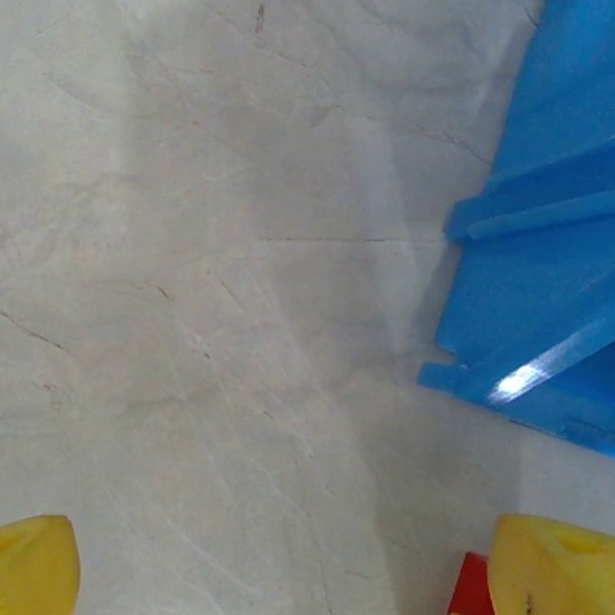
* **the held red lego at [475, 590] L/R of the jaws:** Right.
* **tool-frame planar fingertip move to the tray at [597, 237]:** 8 cm to the right, then 2 cm up.
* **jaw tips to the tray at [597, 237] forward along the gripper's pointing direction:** 8 cm.
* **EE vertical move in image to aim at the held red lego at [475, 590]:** Down.
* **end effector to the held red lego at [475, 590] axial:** 10 cm.
